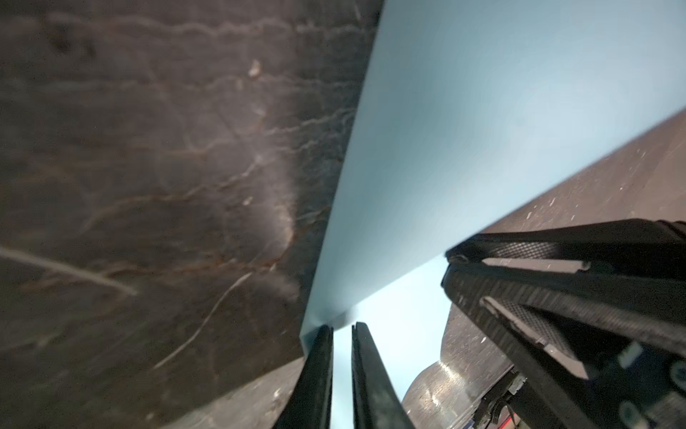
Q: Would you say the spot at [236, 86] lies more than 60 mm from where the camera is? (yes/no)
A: no
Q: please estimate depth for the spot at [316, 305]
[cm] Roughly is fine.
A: 9 cm
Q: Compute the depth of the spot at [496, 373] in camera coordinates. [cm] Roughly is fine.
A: 33 cm
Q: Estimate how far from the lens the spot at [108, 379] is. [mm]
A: 58 mm
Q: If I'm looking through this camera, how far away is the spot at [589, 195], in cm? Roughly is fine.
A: 23 cm
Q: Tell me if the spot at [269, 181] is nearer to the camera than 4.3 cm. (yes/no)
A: no
